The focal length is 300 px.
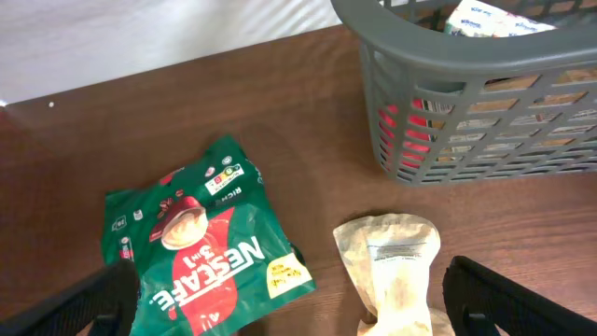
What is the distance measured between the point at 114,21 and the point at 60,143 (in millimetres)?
231

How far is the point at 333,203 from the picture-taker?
399 mm

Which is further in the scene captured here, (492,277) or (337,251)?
(337,251)

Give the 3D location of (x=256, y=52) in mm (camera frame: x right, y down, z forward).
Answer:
(-76, -206, 536)

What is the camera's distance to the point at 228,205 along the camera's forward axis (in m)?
0.337

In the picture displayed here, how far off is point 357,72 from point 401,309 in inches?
13.63

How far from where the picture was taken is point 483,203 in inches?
14.47

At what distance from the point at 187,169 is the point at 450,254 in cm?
33.8

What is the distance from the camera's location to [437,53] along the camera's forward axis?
127 millimetres

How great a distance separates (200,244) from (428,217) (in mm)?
271

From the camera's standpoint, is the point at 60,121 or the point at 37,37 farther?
the point at 60,121

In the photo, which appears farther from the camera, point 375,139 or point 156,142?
point 156,142

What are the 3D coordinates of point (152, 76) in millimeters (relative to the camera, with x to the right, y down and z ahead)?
(-271, -171, 556)

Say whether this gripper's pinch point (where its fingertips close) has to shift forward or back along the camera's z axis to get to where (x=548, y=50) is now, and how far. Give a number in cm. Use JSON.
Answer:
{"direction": "forward", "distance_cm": 2.4}

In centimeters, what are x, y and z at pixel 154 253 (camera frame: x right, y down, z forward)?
(-15.8, 9.2, 32.9)

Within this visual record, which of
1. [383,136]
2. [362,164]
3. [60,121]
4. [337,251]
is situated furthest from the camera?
[60,121]

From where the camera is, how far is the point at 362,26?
0.141 meters

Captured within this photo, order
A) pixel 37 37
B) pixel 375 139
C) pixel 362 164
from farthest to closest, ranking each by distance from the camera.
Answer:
pixel 37 37
pixel 362 164
pixel 375 139

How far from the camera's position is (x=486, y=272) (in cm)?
8.0

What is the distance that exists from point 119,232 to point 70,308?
33.4 cm

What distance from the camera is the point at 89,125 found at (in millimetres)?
530

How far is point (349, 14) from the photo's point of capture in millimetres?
145

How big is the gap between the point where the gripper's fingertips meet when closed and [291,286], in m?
0.260

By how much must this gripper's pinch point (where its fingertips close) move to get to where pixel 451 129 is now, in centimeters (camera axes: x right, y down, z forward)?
(10.9, -6.2, 11.8)

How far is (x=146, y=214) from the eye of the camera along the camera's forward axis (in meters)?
0.367

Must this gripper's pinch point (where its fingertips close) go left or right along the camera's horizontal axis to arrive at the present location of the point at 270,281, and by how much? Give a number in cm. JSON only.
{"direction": "left", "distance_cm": 3.1}

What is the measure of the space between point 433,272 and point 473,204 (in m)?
0.098
